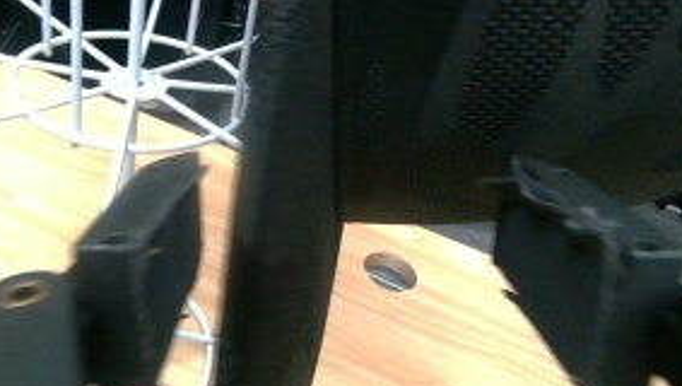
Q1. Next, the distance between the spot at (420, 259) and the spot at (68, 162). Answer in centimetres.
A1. 34.6 centimetres or so.

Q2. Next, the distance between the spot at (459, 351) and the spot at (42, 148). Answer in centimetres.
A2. 41.9 centimetres or so.

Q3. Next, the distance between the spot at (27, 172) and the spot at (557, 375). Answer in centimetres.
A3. 48.3 centimetres or so.

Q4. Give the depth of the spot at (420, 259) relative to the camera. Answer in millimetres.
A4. Its depth is about 510 millimetres.

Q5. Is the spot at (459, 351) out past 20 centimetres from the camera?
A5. Yes

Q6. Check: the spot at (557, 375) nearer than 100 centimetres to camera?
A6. Yes

